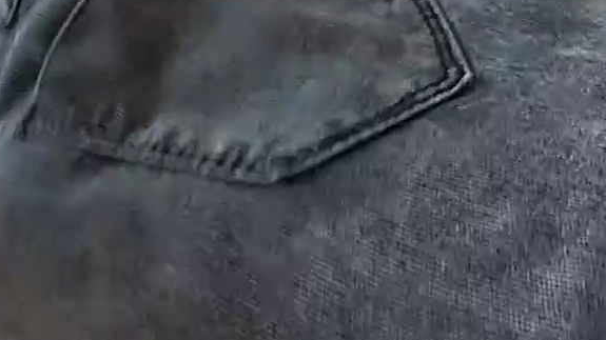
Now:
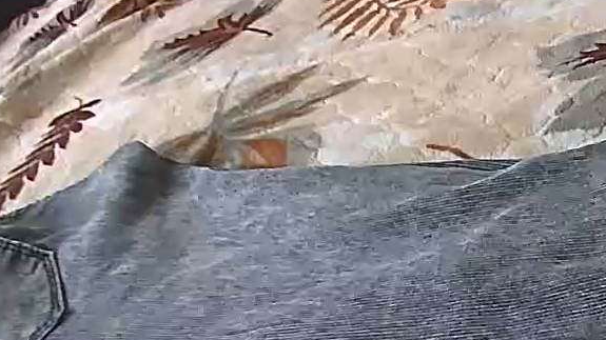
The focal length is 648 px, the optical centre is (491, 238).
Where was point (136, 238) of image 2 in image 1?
[593, 18]
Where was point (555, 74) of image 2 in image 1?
out of view
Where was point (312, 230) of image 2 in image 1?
out of view
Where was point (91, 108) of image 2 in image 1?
out of view
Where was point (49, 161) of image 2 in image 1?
out of view
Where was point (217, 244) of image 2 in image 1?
out of view
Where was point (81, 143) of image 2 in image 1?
out of view
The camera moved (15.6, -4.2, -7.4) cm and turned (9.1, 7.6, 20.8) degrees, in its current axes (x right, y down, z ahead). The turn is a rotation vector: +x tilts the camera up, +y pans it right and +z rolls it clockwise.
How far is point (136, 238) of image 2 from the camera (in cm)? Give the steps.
Match in image 1: (593, 18)
Lens distortion: too large to triangulate
Depth ≈ 28.0 cm
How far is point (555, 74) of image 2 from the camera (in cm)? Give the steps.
Match in image 1: out of view, so can't triangulate
Depth ≈ 32.9 cm
